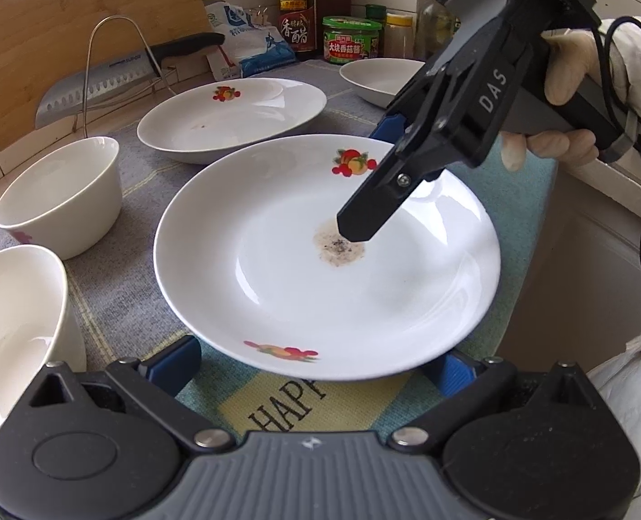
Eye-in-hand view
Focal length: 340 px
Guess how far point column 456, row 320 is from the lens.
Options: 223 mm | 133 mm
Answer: 133 mm
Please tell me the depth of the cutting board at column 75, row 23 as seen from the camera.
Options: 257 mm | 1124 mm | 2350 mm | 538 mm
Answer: 257 mm
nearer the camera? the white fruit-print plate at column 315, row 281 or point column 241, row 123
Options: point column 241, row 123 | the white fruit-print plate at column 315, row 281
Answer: the white fruit-print plate at column 315, row 281
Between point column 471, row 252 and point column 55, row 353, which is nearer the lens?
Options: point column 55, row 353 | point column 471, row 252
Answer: point column 55, row 353
